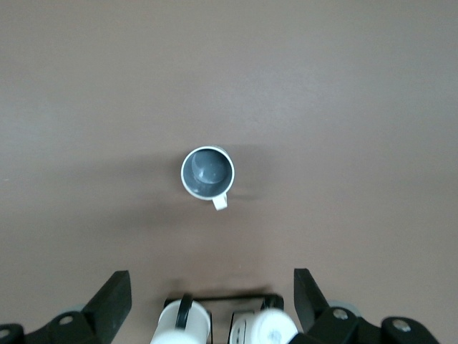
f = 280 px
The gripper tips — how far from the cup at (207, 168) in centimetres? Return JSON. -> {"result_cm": 36.3}
